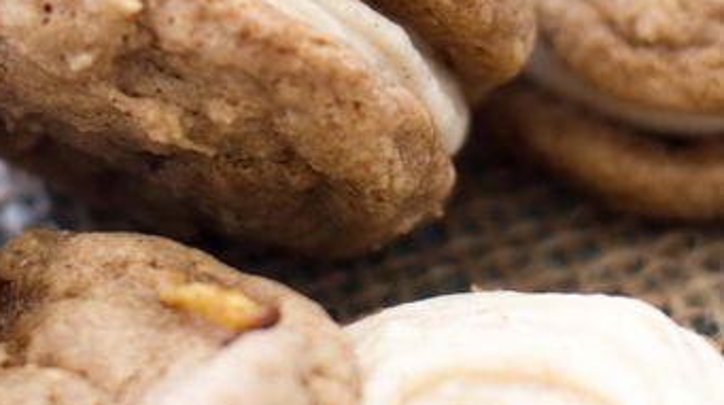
### i need the depth for the diced apple piece at column 217, row 306
Answer in inches.
roughly 9.7 inches

### Report the longest visible dimension of the diced apple piece at column 217, row 306. Answer in inches.
roughly 0.4 inches

